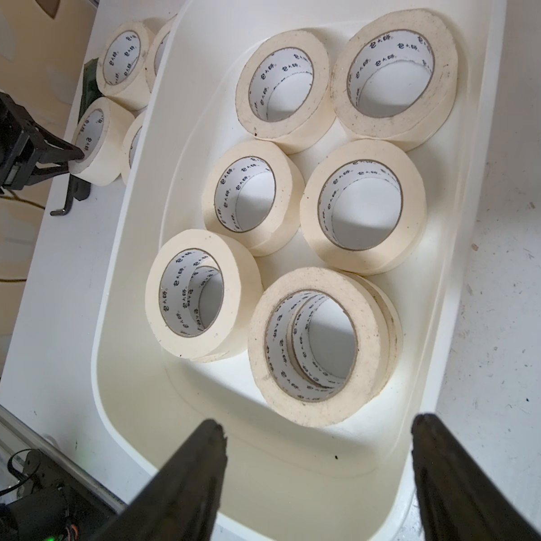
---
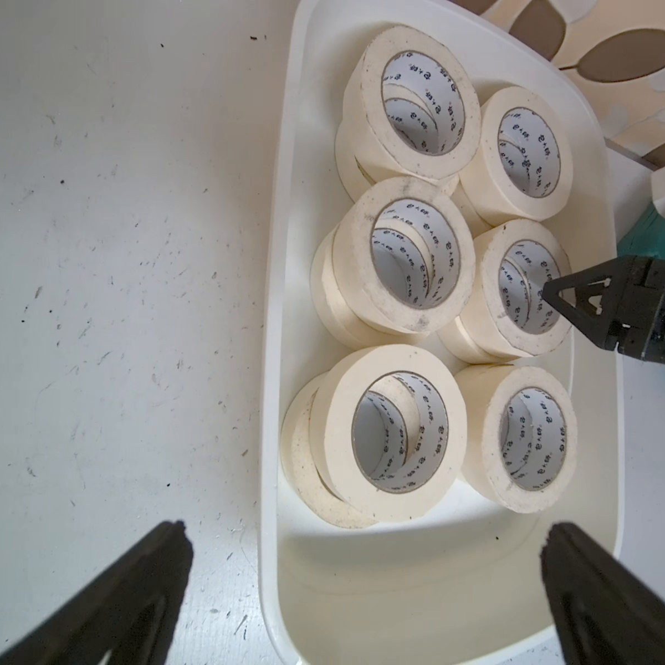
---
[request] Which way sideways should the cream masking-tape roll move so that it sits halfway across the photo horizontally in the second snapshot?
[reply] left
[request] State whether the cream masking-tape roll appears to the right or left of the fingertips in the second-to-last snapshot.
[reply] right
